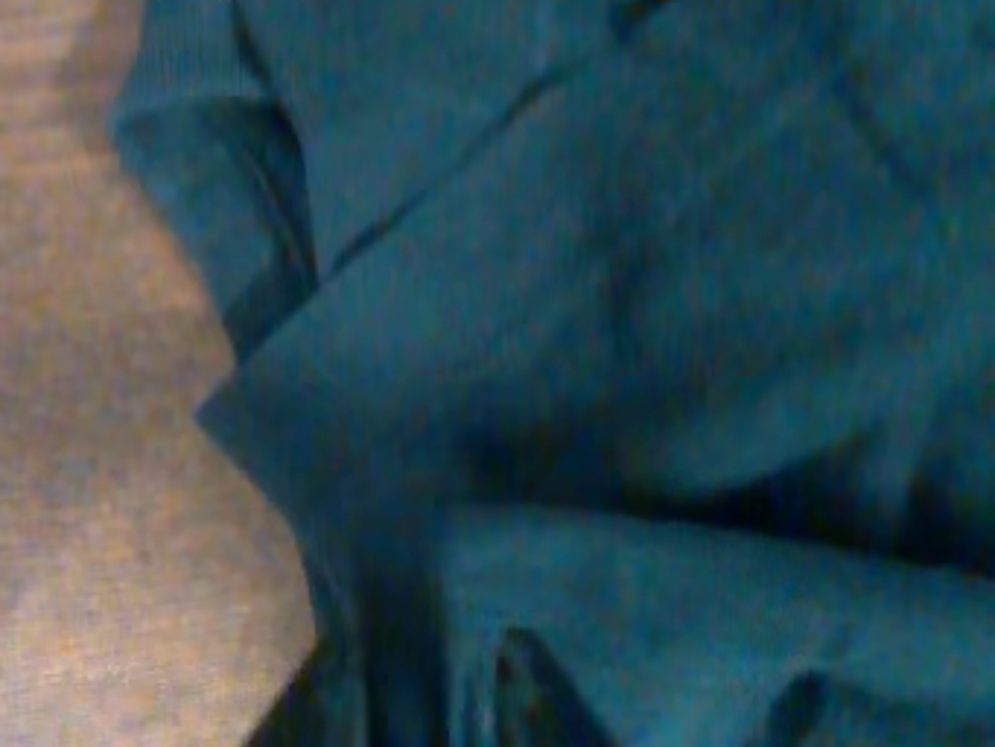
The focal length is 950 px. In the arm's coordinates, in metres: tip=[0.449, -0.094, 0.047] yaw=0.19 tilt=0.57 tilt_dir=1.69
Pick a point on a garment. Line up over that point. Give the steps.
Garment: pixel (748, 164)
Going straight down, the gripper lands at: (414, 598)
Gap right in the picture ≈ 0.054 m
Gap up in the picture ≈ 0.071 m
Picture right, in the arm's axes = (cos(yaw), sin(yaw)) = (cos(0.19), sin(0.19)) = (0.982, 0.189)
Picture up, in the arm's axes = (-sin(yaw), cos(yaw)) = (-0.189, 0.982)
Move = gap right × picture right + gap up × picture up = 0.054 × (0.982, 0.189) + 0.071 × (-0.189, 0.982) = (0.040, 0.080) m
Goal = tip + move = (0.449, -0.094) + (0.040, 0.080) = (0.489, -0.014) m
Distance to move = √(0.040² + 0.080²) = 0.089 m
Lined up to begin with (within 0.02 m)? 0.089 ≥ 0.02, so no
